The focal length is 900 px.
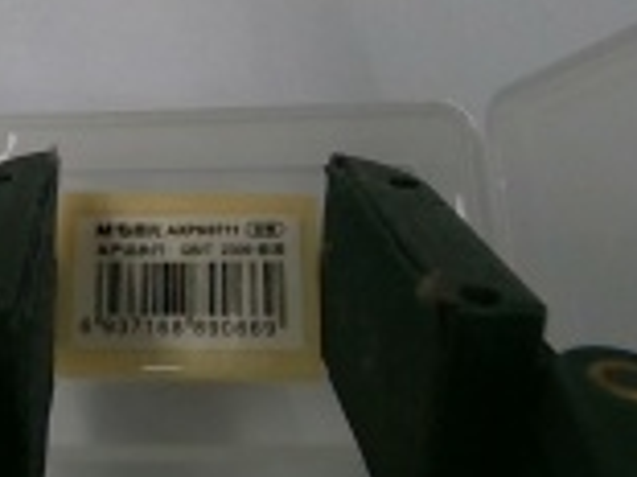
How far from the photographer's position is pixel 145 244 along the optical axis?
8.9 cm

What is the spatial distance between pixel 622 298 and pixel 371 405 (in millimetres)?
46

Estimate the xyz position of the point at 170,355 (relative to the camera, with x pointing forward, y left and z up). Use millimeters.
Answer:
(88, 15, -12)

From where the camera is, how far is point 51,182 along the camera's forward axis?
0.089m

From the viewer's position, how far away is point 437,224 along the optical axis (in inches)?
3.32

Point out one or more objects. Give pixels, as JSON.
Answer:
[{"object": "clear plastic case", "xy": [199, 137]}]

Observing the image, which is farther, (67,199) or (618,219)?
(618,219)

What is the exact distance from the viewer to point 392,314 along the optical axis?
78mm

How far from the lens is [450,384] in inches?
2.83

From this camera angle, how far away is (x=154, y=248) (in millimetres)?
89

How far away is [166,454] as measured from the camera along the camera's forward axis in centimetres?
12.5

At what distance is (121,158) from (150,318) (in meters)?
0.051

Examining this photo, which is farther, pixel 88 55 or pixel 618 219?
pixel 88 55

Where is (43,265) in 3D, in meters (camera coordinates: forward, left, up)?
(0.080, 0.025, -0.003)

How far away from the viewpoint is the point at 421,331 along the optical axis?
2.90 inches

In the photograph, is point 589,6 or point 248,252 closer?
point 248,252

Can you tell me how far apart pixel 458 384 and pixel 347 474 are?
61mm

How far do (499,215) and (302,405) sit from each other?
40mm
